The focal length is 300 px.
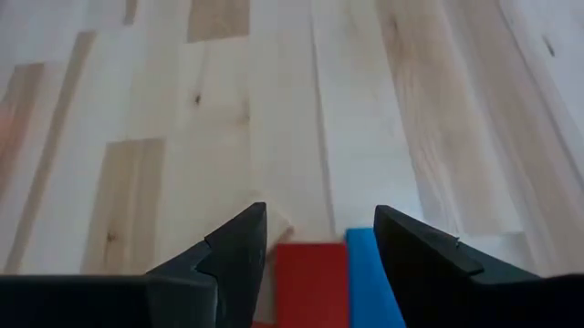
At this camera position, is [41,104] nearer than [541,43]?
No

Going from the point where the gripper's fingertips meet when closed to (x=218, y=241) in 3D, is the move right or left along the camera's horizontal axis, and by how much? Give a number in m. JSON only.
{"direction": "left", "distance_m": 0.029}

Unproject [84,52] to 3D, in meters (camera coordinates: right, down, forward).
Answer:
(-0.154, -0.083, 0.216)

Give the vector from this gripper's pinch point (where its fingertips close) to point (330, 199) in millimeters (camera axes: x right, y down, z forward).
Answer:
(8, -1, 43)

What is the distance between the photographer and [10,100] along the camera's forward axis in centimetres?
20.4

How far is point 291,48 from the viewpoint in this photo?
195mm

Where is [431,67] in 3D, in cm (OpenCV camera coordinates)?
(8.2, -5.8, 17.7)

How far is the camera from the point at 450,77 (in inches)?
6.79

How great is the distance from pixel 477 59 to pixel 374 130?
7.9cm

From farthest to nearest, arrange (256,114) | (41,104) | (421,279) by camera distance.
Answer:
1. (41,104)
2. (256,114)
3. (421,279)

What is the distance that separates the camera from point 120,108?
0.627 ft

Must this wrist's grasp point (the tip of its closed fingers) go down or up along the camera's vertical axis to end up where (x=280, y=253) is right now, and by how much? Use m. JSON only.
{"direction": "down", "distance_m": 0.023}

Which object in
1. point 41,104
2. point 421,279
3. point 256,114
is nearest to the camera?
point 421,279

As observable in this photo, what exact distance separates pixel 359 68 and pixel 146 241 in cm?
15.6

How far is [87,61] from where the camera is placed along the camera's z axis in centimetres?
21.1

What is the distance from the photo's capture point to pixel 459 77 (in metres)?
0.172

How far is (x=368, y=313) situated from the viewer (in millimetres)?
125

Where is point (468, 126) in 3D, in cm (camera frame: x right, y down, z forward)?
(9.4, -2.1, 15.9)

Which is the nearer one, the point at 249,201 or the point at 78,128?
the point at 249,201

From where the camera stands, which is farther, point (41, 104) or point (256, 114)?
point (41, 104)

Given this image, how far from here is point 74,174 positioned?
0.574ft

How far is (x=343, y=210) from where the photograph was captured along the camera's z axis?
14.9 centimetres

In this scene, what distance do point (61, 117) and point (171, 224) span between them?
115 mm

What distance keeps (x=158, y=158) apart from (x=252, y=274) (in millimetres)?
117

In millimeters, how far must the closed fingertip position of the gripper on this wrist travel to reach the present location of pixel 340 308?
48

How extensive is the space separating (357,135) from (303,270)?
0.253 feet

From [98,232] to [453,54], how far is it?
0.750ft
